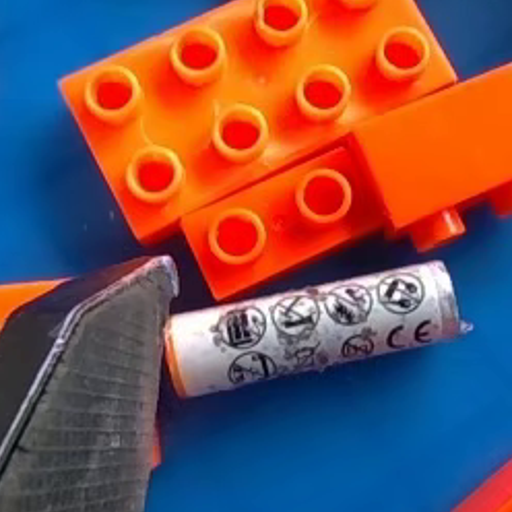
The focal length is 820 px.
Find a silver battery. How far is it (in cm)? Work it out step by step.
Location: (345, 321)
Opposite edges: (305, 290), (322, 371)
Size in the image = sqrt((322 - 305)^2 + (371 - 290)^2) = 83 px
Real size: about 1.3 cm
Distance = focal length * real size / size in the image = 820 * 1.3 / 83 = 12.8 cm
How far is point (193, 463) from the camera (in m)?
0.135
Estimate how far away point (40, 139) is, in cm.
14.2
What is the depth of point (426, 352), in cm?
14.2
